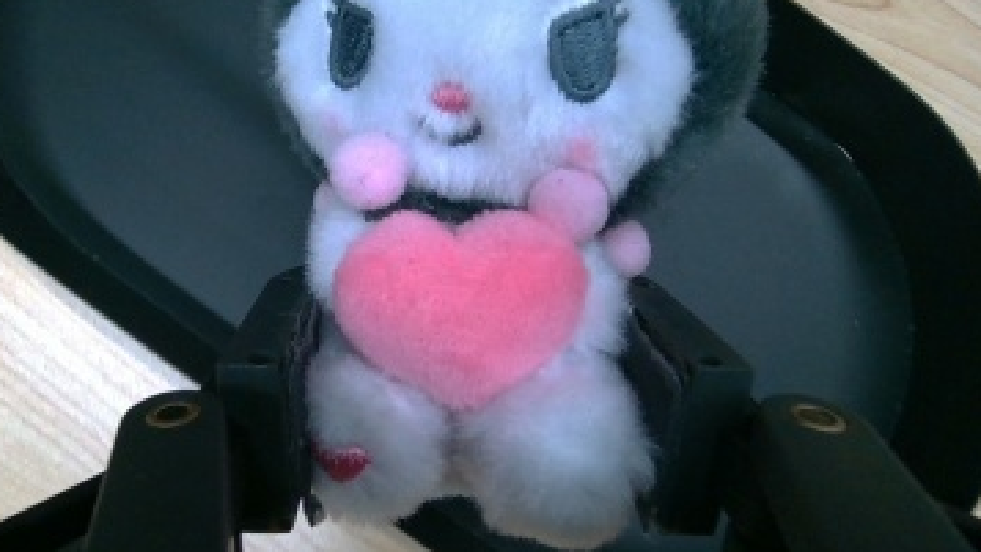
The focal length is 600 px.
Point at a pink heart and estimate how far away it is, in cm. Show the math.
Pixel: (463, 297)
Edges: (336, 312), (581, 306)
Size in pixels = sqrt((581 - 336)**2 + (312 - 306)**2) = 245 px
Physical size ~ 2.7 cm
Depth = focal length * physical size / size in pixels = 600 * 2.7 / 245 = 6.6 cm
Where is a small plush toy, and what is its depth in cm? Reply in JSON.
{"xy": [474, 221], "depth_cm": 6.5}
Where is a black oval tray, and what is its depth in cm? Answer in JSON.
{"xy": [89, 168], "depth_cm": 17.3}
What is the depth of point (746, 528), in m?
0.07
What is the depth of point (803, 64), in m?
0.15
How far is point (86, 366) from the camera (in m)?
0.17
